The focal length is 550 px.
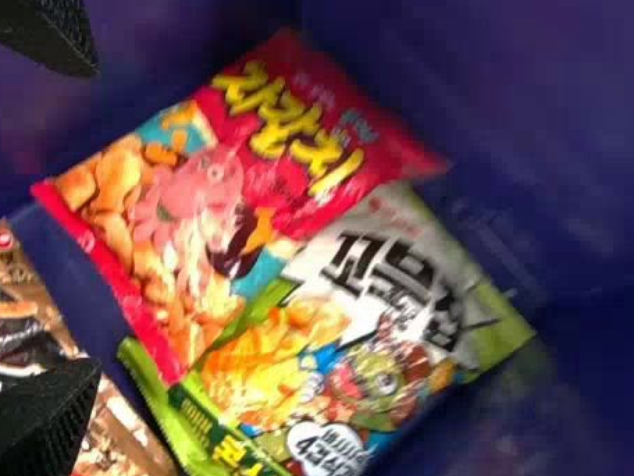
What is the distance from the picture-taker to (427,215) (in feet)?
1.281

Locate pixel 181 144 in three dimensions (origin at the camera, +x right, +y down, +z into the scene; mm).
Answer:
(-89, -62, 360)

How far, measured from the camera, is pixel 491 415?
31.5 centimetres

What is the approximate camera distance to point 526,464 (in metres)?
0.254

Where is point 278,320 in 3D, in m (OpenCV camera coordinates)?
(-0.025, 0.053, 0.356)

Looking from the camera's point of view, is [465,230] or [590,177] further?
[465,230]

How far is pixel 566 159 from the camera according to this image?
1.019ft

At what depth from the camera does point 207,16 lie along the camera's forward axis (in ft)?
1.190

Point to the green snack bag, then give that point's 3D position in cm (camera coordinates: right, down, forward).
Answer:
[332,365], at (1.0, 7.7, 33.7)

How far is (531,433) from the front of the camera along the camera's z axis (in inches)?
10.74

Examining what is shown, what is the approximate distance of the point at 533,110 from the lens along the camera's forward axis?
0.307 meters

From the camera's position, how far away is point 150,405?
35.1 centimetres

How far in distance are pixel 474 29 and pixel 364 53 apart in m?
0.109

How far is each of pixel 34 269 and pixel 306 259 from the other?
0.182 metres

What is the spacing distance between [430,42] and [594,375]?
213mm

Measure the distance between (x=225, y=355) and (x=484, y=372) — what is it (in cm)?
17.1
